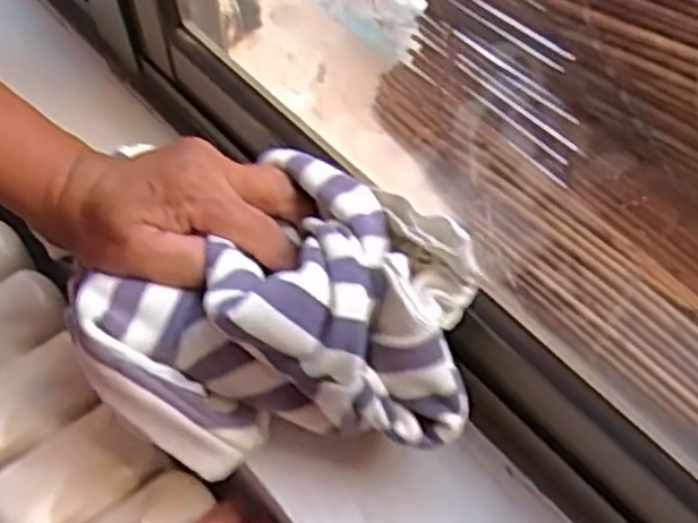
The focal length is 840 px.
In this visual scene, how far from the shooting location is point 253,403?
0.406 m

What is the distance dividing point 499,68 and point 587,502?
299 millimetres

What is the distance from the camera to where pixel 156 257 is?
391mm

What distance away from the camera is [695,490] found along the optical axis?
324 millimetres

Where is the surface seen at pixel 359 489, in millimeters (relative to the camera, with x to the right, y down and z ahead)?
(5, 110, 405)

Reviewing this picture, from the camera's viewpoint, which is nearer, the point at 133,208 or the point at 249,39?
the point at 133,208

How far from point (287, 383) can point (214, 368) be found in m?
0.038

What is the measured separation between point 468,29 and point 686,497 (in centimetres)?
34.9

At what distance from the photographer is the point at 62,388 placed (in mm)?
498

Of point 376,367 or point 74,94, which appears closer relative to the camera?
point 376,367

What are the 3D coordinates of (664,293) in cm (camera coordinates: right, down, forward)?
(16.2, 1.7, 42.4)

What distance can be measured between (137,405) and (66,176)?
4.64 inches

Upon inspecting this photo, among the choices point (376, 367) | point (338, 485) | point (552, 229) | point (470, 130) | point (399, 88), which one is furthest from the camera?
point (399, 88)

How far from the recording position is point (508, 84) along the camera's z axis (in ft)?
1.817

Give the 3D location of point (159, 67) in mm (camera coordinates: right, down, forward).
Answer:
(-120, -123, 534)

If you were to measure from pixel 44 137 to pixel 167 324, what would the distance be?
0.115 meters

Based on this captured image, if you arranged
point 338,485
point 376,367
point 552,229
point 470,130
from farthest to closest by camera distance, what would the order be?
point 470,130 → point 552,229 → point 338,485 → point 376,367

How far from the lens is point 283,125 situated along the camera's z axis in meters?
0.447

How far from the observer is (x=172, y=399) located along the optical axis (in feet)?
1.268

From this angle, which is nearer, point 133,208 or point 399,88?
point 133,208

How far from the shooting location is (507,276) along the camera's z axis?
1.545ft

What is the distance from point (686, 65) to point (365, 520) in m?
0.267

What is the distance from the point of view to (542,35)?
49.9 cm
